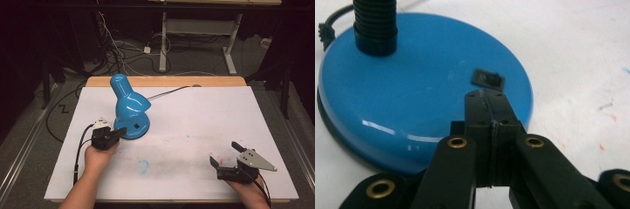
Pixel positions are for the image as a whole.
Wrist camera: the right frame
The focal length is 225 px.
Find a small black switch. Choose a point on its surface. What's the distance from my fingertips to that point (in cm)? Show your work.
Where the fingertips would meet: pixel (480, 113), depth ≈ 10.8 cm
Small black switch: pixel (487, 78), depth ≈ 14.9 cm
Forward = object depth − fingertip depth = 14.9 − 10.8 = 4.1 cm
Right of the fingertips ≈ 0.6 cm
Down from the fingertips ≈ -2.5 cm
Total distance = √(forward² + right² + down²) = √(4.1² + 0.6² + (-2.5)²) = 4.8 cm
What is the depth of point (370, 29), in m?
0.124
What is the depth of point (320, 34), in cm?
15.2
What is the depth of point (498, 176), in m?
0.087
